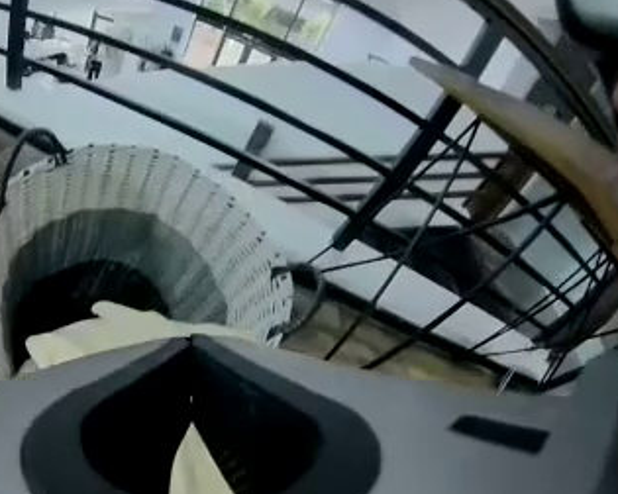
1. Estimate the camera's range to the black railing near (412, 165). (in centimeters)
Looks like 90.6 cm.
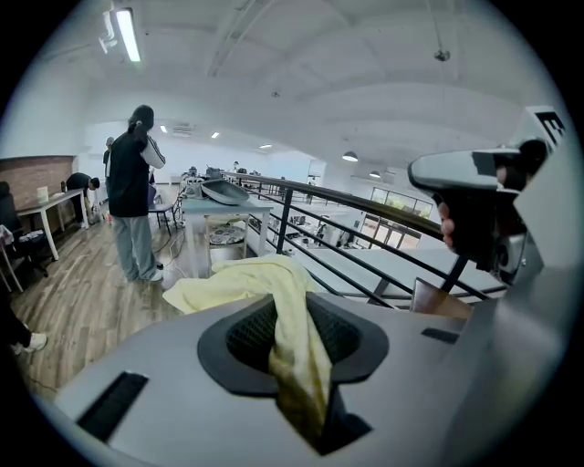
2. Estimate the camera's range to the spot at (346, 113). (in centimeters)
Looks like 321.0 cm.
